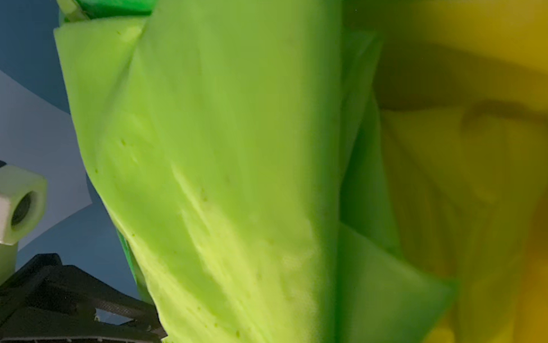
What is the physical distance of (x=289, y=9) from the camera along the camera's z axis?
0.214 ft

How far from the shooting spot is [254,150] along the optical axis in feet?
0.249

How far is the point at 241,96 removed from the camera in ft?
0.248

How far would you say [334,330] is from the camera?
0.077 m

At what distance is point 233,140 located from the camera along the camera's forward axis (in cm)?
7.9

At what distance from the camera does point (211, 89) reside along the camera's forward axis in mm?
81

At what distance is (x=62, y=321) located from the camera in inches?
8.89
